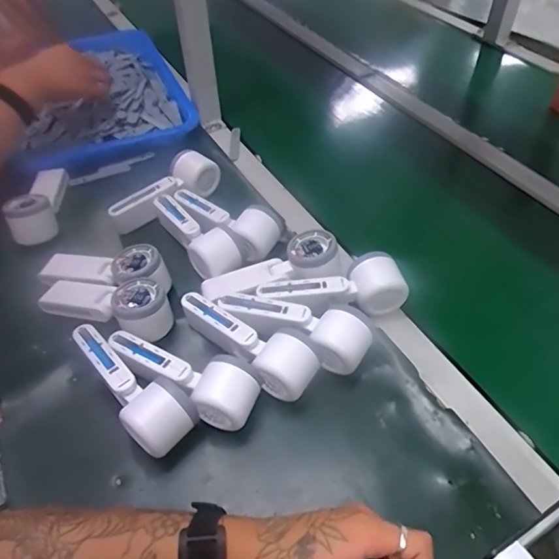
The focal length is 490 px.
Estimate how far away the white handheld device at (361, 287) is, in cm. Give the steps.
Opposite edges: (258, 296), (391, 257)
Actual size ≈ 16.0 cm
Size in pixels = √((391 − 258)² + (296 − 257)²) = 139 px
Distance from the camera = focal length × actual size ÷ size in pixels = 490 × 16.0 ÷ 139 = 56.4 cm
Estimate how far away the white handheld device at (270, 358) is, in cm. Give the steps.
Opposite edges: (188, 292), (302, 393)
Actual size ≈ 16.7 cm
Size in pixels = √((302 − 188)² + (393 − 292)²) = 152 px
Distance from the camera = focal length × actual size ÷ size in pixels = 490 × 16.7 ÷ 152 = 53.8 cm
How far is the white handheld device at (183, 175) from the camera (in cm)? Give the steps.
Opposite edges: (109, 216), (215, 163)
Actual size ≈ 16.9 cm
Size in pixels = √((215 − 109)² + (216 − 163)²) = 119 px
Distance from the camera = focal length × actual size ÷ size in pixels = 490 × 16.9 ÷ 119 = 69.6 cm
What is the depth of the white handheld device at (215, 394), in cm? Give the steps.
Opposite edges: (113, 332), (245, 422)
Actual size ≈ 16.3 cm
Size in pixels = √((245 − 113)² + (422 − 332)²) = 160 px
Distance from the camera = focal length × actual size ÷ size in pixels = 490 × 16.3 ÷ 160 = 49.9 cm
